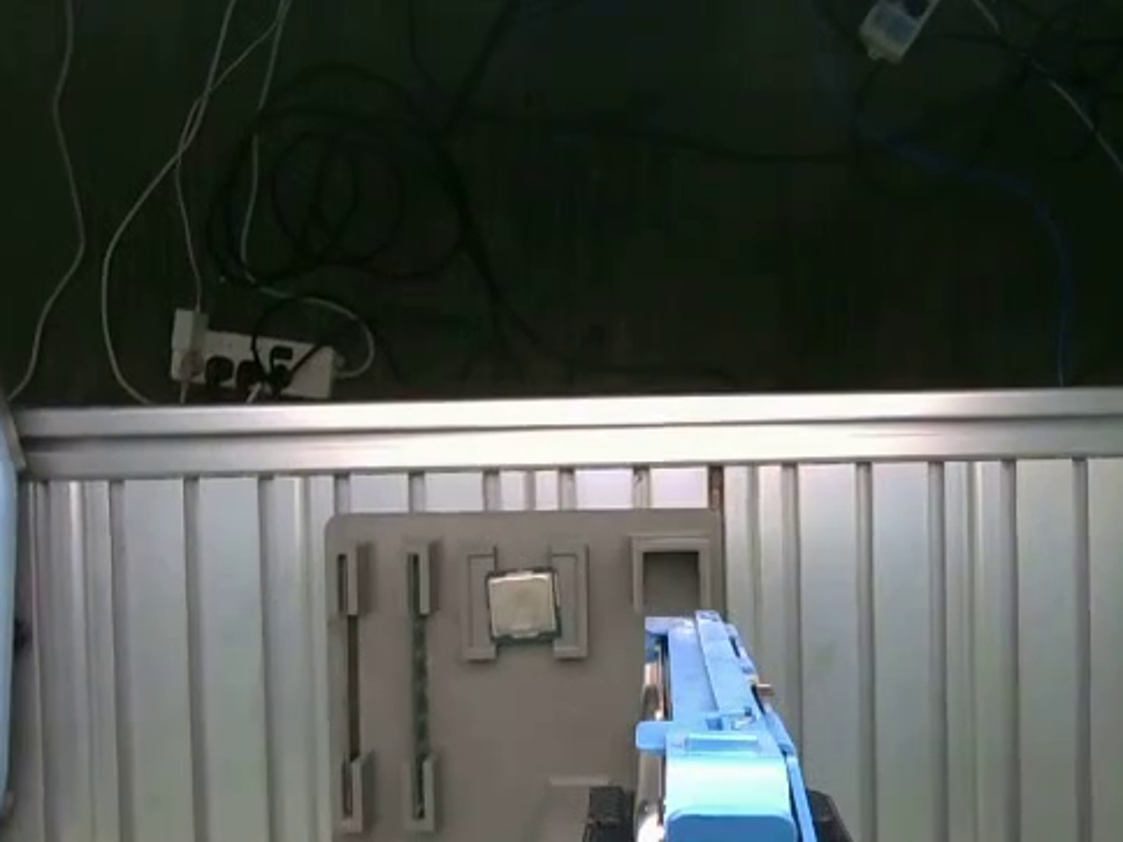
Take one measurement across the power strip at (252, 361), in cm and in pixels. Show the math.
Physical span ≈ 22.9 cm
Edges: (173, 343), (333, 380)
Span in pixels = sqrt((333 - 173)^2 + (380 - 343)^2) = 164 px
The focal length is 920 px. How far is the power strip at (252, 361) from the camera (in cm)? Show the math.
Distance from the camera = focal length * physical span / span in pixels = 920 * 22.9 / 164 = 128.5 cm
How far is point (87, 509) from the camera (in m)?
0.48
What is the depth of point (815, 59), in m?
1.32
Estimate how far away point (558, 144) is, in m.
1.31
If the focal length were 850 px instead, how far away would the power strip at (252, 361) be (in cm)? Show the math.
Distance from the camera = focal length * physical span / span in pixels = 850 * 22.9 / 164 = 118.7 cm
